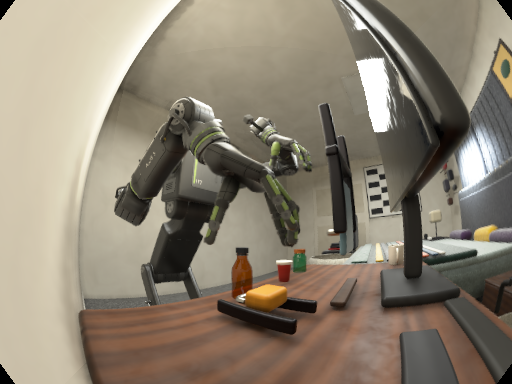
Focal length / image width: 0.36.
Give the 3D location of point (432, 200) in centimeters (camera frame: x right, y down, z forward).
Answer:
(403.2, 19.4, 287.5)

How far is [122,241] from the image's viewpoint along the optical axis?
175.6 cm

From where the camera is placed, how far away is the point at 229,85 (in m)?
2.095

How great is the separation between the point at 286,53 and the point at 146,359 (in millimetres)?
2273

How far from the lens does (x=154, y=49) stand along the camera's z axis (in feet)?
4.517

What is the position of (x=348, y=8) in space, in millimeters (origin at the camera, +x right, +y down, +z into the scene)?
(173, -343, 192)

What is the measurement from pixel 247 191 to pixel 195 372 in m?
3.731

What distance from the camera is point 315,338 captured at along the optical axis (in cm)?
20.2

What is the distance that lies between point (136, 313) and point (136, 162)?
2.321 m

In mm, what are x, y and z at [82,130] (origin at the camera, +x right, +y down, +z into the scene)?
(-145, -51, 100)

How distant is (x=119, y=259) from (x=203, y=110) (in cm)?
226.9

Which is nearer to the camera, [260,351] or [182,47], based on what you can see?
[260,351]

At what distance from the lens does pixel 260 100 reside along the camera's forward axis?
239.8 centimetres

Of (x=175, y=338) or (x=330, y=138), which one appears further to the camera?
(x=330, y=138)

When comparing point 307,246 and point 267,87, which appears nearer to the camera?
point 267,87

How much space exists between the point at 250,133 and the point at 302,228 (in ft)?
9.480

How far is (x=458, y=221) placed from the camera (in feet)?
6.994

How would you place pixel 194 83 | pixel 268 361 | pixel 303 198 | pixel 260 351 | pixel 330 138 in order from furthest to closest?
pixel 303 198 → pixel 194 83 → pixel 330 138 → pixel 260 351 → pixel 268 361

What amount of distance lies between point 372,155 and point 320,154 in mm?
1397

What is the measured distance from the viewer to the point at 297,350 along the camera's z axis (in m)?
0.177

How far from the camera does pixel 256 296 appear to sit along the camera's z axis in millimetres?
273

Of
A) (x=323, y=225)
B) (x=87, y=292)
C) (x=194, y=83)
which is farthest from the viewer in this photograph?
(x=323, y=225)

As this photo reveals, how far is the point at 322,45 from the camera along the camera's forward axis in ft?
4.662
